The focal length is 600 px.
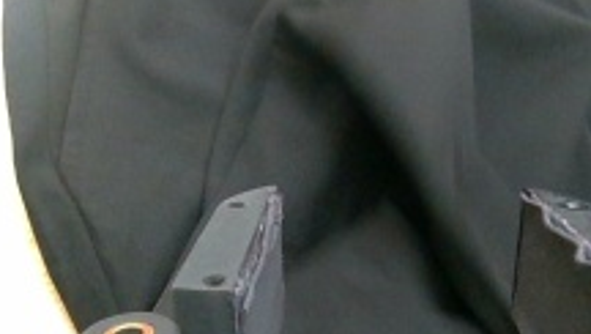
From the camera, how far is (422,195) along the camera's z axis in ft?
0.819

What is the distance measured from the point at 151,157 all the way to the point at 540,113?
0.198 m

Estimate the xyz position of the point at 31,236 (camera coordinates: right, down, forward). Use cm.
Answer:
(-8.7, 2.4, 20.3)

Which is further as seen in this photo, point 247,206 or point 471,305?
point 471,305

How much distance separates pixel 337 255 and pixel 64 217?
0.334 ft

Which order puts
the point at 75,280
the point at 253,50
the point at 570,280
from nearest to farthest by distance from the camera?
the point at 570,280 < the point at 75,280 < the point at 253,50

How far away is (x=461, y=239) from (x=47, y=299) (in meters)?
0.156

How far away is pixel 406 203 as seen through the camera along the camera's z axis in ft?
0.837

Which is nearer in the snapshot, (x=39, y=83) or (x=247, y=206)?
(x=247, y=206)

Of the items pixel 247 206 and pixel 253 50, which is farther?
pixel 253 50

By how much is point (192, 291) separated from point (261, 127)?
18.6 cm

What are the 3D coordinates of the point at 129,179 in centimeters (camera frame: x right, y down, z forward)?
(-6.1, 0.5, 22.6)

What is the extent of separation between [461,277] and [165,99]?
142 mm

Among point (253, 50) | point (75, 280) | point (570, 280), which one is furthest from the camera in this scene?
point (253, 50)

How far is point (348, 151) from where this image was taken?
0.260m

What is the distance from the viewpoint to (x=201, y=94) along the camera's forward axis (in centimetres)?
26.1

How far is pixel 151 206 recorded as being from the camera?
8.73 inches

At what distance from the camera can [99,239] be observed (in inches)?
8.17

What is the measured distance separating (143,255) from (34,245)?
0.035 m

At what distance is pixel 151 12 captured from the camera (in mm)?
278

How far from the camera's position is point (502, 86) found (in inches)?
12.24

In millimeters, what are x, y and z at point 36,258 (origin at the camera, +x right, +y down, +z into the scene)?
(-84, 30, 199)

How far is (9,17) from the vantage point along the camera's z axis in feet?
0.833
